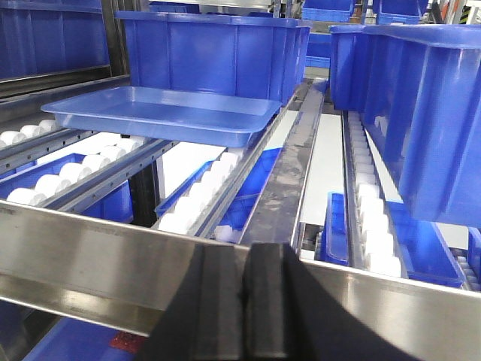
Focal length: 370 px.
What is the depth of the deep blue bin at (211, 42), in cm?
68.2
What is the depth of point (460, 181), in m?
0.335
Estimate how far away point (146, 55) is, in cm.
73.7
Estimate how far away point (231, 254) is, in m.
0.101
